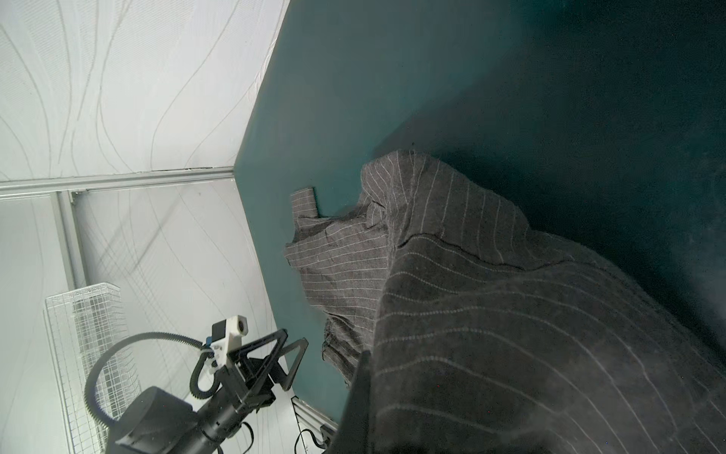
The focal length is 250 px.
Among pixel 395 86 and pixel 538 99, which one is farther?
pixel 395 86

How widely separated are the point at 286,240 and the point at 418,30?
0.479 meters

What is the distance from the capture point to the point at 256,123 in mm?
622

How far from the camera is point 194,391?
0.377 metres

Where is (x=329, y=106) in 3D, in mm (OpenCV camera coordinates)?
(-60, -158, 381)

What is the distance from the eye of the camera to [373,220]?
327 mm

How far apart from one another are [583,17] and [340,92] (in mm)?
269

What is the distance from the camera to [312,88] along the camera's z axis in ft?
1.339

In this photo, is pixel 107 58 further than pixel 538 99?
Yes

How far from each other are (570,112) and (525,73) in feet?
0.140

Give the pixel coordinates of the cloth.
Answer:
(511,334)

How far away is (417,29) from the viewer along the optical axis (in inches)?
9.88

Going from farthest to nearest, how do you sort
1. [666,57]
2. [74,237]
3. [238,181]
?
[238,181]
[74,237]
[666,57]

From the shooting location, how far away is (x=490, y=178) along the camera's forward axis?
220 mm

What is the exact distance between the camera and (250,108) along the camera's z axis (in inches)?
24.88

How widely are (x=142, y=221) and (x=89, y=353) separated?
306 millimetres

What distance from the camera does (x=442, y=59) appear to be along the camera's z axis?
0.236 m

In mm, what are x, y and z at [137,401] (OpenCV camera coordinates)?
(-309, 226, 338)
